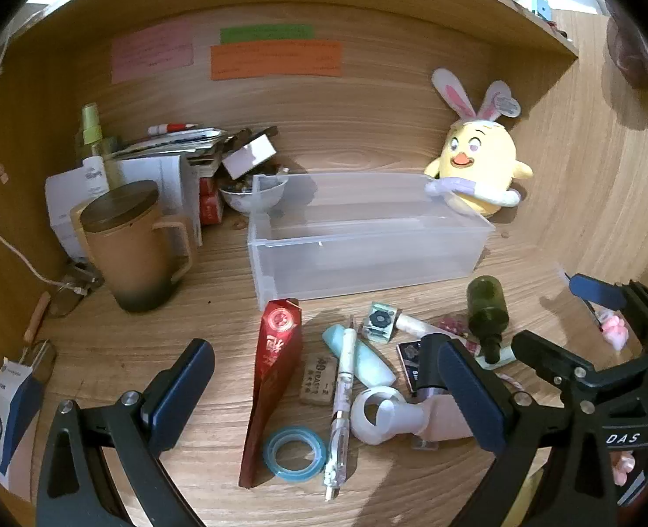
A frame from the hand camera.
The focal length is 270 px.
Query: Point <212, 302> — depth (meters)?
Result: It's 0.258 m away.
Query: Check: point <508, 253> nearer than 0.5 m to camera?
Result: Yes
